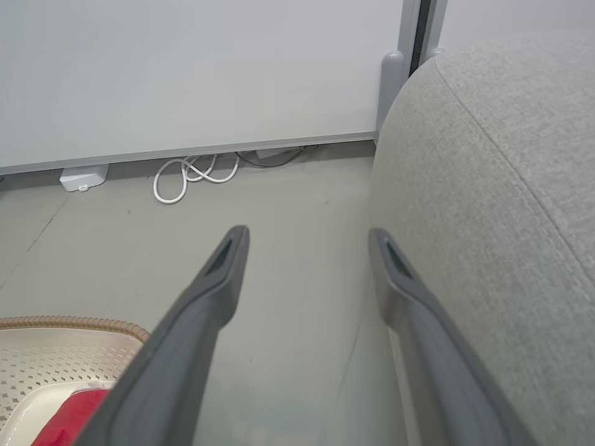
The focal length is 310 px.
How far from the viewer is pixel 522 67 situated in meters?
0.204

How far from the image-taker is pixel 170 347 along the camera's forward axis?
0.214ft

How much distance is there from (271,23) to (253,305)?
1.524ft

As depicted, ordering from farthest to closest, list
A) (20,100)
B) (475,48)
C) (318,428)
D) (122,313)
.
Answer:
(20,100) → (122,313) → (318,428) → (475,48)

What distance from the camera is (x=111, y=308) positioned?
0.509 metres

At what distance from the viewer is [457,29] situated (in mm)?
504

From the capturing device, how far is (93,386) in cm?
39.6

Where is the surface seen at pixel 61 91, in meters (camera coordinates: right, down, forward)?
(-0.448, -0.248, 0.572)

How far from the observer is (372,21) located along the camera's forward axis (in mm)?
495

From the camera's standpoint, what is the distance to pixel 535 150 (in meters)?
0.154

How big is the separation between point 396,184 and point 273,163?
0.492 m

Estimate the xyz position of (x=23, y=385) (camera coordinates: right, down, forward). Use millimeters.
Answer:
(-357, 212, 389)

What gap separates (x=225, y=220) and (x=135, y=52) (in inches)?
13.20

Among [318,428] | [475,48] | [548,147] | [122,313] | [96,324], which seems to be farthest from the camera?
[122,313]

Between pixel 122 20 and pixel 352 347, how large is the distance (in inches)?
24.73

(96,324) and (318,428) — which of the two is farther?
(318,428)

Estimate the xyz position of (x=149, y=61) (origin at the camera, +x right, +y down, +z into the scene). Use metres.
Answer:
(-0.263, -0.287, 0.536)

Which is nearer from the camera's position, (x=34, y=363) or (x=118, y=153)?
(x=34, y=363)

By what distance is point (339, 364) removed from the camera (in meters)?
0.415

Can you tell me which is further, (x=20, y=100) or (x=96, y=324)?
(x=20, y=100)

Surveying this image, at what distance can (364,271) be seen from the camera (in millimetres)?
509

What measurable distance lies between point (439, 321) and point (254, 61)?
57.9 cm

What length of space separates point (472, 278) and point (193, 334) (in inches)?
5.72
